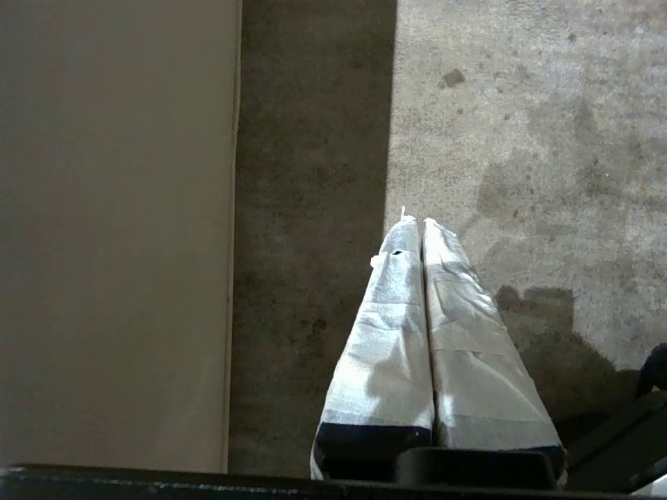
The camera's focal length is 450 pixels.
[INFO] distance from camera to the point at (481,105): 0.509 m
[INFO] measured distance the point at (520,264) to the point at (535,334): 0.088 m
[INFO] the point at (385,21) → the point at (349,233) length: 0.250 m
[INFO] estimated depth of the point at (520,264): 0.520 m
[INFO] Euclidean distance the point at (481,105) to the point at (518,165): 0.083 m
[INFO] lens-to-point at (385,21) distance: 0.515 m
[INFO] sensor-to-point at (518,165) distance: 0.509 m
